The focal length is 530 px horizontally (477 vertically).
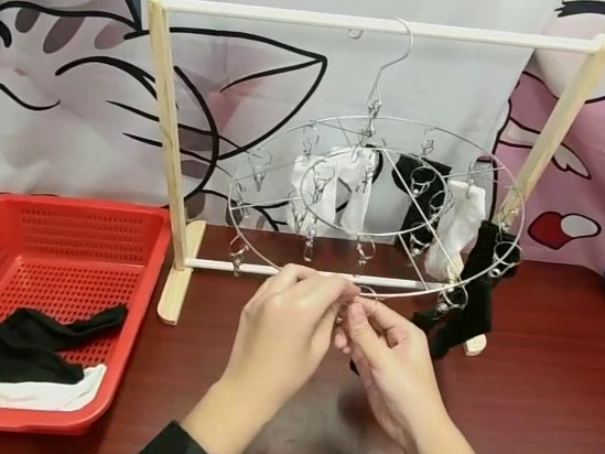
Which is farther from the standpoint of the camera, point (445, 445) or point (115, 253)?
point (115, 253)

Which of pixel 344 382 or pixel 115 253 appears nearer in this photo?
pixel 344 382

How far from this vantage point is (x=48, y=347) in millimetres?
624

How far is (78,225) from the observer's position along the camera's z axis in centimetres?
76.2

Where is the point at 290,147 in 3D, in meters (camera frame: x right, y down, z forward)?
(-0.018, -0.135, 0.797)

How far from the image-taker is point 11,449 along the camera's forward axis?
1.903 feet

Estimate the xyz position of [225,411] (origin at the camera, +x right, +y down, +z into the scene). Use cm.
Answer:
(-5.5, 14.7, 39.2)

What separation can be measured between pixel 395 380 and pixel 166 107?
372mm

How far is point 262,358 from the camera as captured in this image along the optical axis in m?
0.408

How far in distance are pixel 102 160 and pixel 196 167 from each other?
0.155 m

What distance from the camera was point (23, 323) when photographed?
0.671 meters

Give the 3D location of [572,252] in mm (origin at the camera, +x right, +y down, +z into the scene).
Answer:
(464, 47, 907)

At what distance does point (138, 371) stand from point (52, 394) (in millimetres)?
138

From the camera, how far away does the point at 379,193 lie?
839 millimetres

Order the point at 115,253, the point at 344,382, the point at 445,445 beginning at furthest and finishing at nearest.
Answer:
1. the point at 115,253
2. the point at 344,382
3. the point at 445,445

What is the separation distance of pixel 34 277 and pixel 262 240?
346mm

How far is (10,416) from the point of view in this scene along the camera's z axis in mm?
508

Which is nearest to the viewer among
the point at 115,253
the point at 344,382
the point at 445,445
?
the point at 445,445

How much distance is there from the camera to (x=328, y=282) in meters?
0.423

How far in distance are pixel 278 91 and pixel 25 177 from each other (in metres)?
0.454

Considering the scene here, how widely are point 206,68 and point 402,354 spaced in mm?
473

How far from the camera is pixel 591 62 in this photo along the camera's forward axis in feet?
1.641
